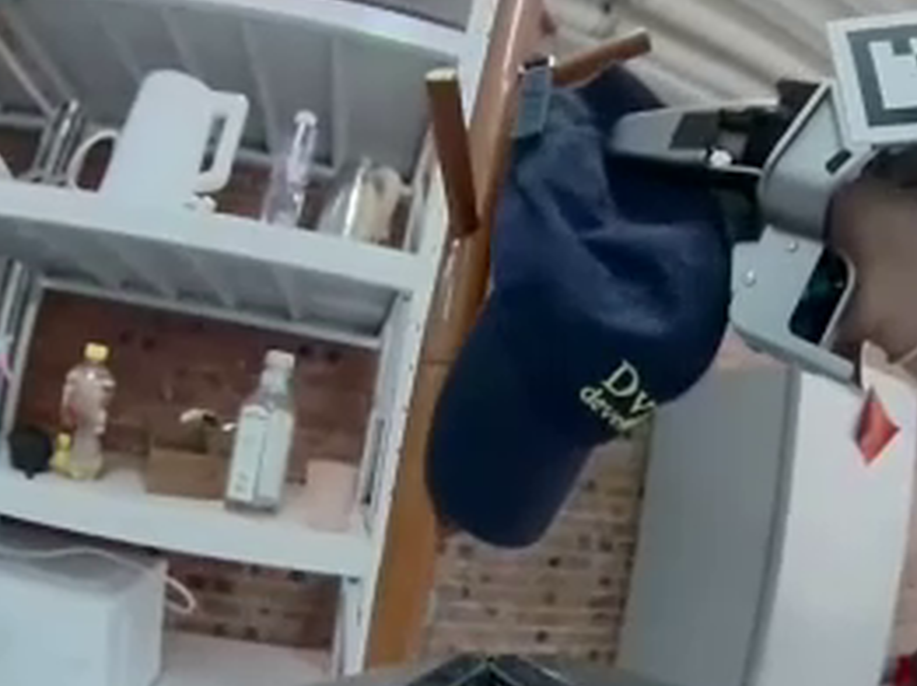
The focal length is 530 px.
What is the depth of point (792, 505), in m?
0.99
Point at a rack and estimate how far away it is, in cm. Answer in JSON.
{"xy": [470, 260], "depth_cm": 29.6}
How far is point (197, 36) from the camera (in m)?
0.80
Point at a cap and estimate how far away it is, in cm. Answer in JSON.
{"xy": [568, 344], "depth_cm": 22.8}
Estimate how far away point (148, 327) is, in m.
1.19
